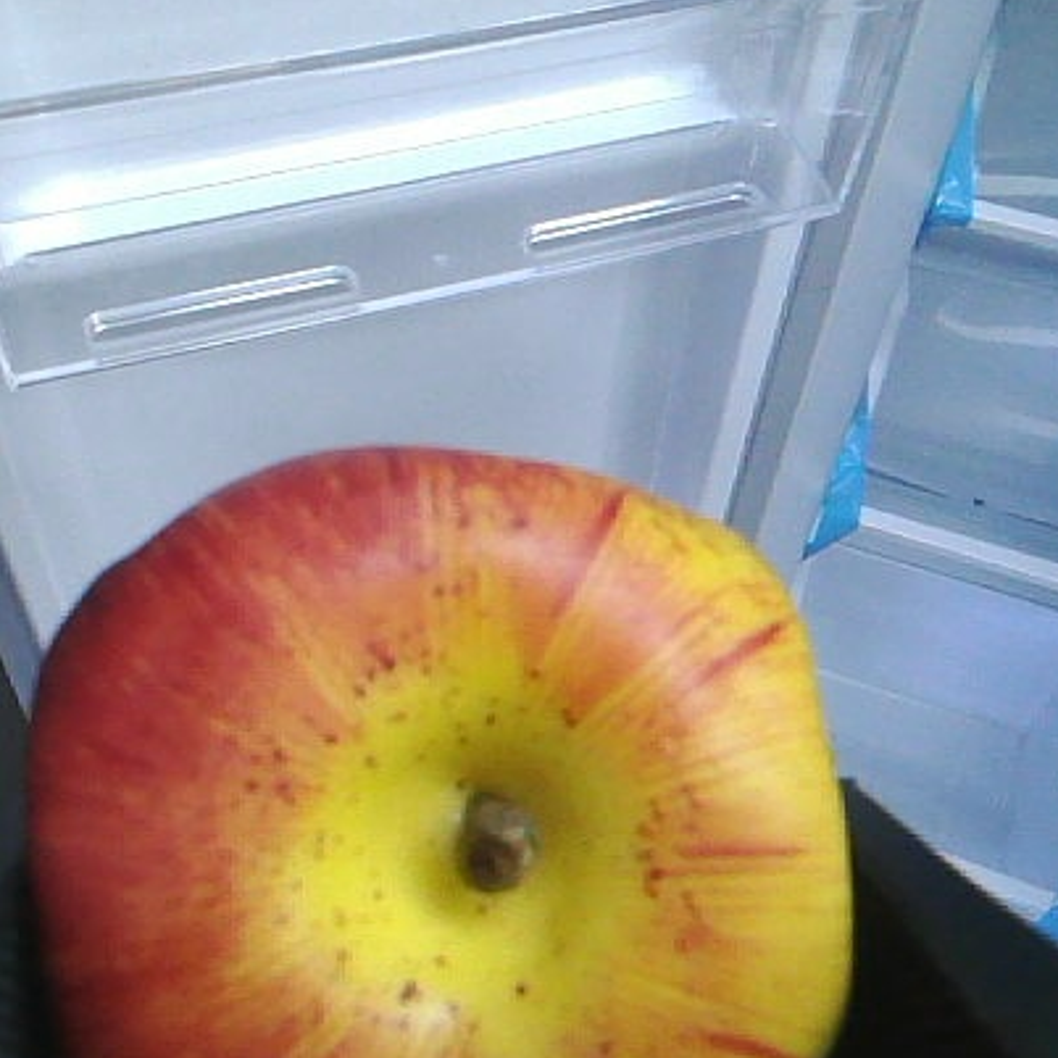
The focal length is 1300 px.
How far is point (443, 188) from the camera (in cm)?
42.6
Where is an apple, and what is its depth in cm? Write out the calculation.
Location: (432, 740)
Edge pixels: (30, 830), (843, 830)
Span in pixels = 843 − 30 = 813 px
Physical span ≈ 5.9 cm
Depth = focal length × physical span / span in pixels = 1300 × 5.9 / 813 = 9.4 cm
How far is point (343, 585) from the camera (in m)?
0.096
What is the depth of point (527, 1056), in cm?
7.3
